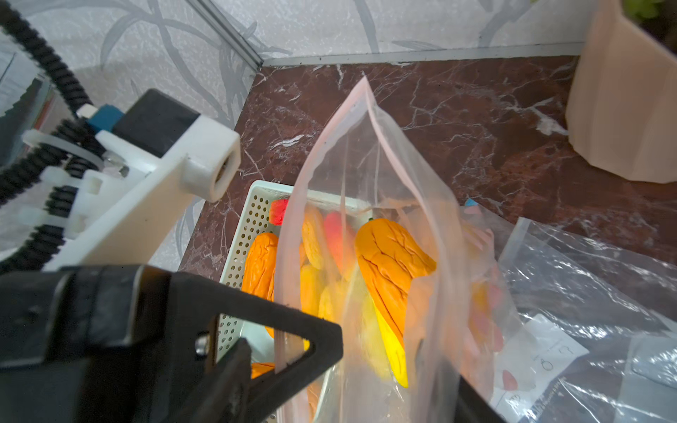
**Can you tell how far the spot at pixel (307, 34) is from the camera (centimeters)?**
54.5 cm

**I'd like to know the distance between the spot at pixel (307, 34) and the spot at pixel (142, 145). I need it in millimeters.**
568 mm

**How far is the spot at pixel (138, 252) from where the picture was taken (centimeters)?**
10.3 cm

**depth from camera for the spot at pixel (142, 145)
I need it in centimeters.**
10.3 cm

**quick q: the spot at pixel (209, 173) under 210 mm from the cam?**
yep

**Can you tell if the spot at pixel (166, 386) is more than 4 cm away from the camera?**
yep

